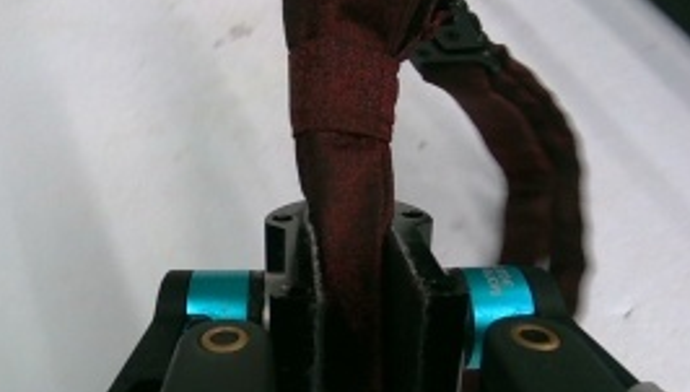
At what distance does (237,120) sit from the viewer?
0.199 meters

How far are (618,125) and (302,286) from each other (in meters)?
0.172

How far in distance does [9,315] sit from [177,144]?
0.251 feet

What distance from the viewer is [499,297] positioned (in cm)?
8.1

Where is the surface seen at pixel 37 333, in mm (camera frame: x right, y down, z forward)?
(-90, 40, 155)

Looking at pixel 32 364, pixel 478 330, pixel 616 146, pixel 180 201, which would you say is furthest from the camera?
pixel 616 146

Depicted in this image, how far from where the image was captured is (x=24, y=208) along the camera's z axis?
0.570ft

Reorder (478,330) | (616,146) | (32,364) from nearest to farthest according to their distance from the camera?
(478,330)
(32,364)
(616,146)

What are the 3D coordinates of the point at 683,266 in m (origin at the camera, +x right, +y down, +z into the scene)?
(0.105, 0.022, 0.187)

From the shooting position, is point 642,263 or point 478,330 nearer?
point 478,330

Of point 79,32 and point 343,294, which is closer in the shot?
point 343,294

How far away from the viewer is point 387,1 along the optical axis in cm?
8.8

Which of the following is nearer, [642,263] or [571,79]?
[642,263]

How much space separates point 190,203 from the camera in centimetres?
18.1

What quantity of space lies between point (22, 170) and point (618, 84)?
0.711ft

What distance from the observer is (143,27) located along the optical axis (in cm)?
21.7

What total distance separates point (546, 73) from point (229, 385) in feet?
0.643

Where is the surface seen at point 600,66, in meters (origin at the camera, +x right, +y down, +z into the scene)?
(0.096, -0.049, 0.227)

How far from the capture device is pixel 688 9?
23.3 cm

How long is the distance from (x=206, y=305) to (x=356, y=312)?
2.3cm

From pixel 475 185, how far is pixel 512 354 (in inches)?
5.16

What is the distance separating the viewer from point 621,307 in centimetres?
17.7

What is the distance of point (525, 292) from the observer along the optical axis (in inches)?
3.24
